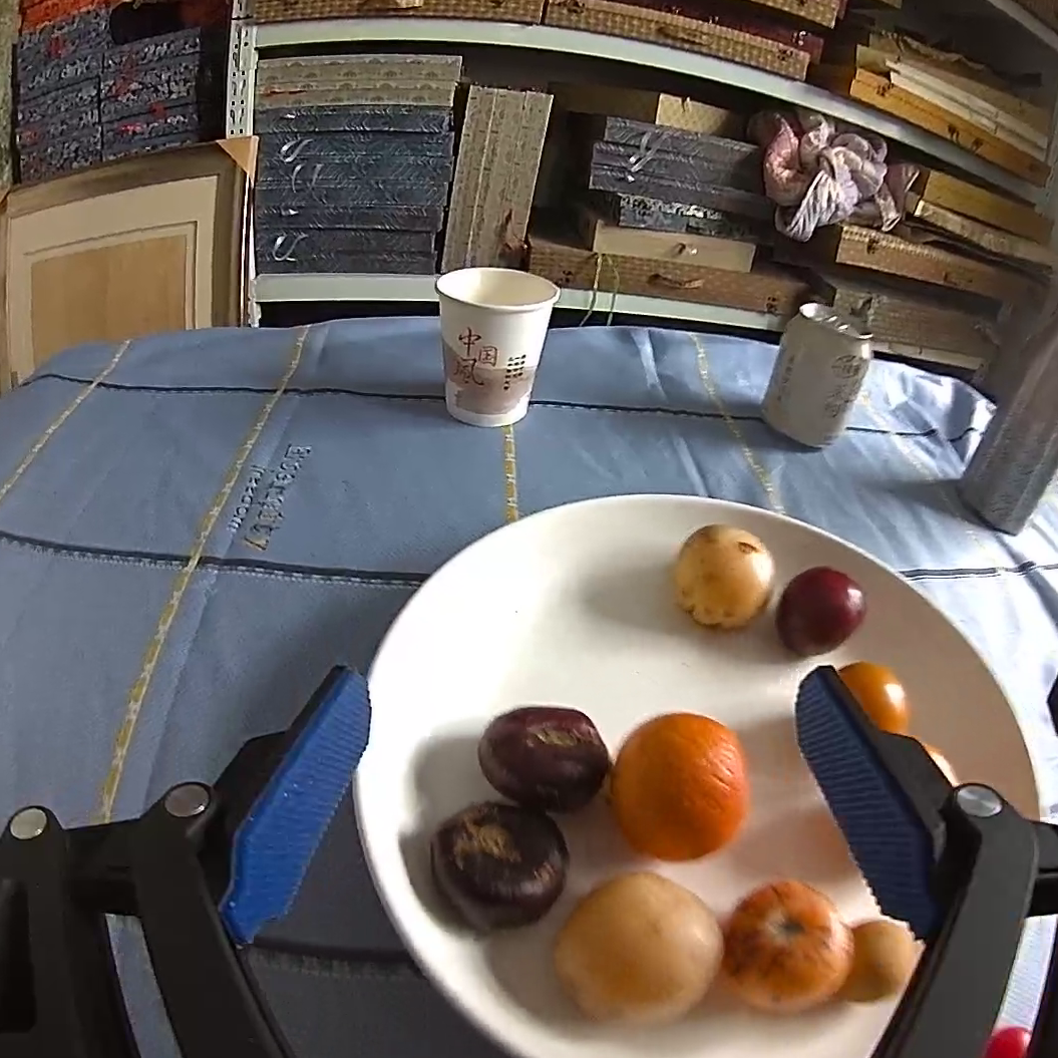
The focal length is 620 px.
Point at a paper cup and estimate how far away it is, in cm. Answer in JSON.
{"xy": [492, 359], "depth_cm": 34.5}
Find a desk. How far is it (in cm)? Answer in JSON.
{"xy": [88, 555], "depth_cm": 23.5}
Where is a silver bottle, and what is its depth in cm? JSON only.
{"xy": [1041, 405], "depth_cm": 33.7}
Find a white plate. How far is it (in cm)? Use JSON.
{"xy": [550, 614], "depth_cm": 25.0}
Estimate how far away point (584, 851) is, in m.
0.177
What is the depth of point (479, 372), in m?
0.350
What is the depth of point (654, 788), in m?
0.159
